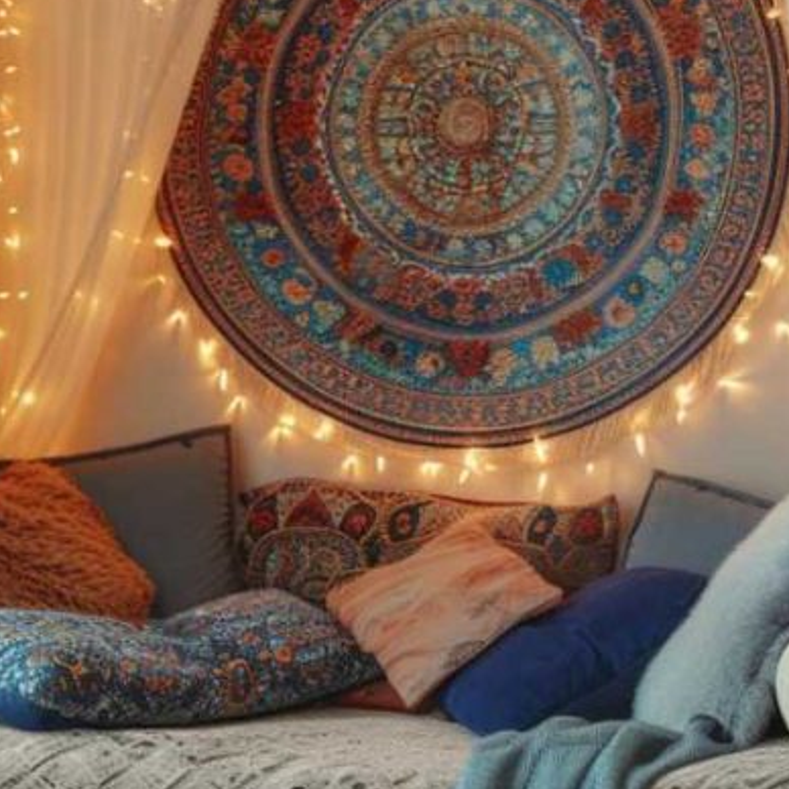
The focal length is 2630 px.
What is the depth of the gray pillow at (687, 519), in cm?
469.9
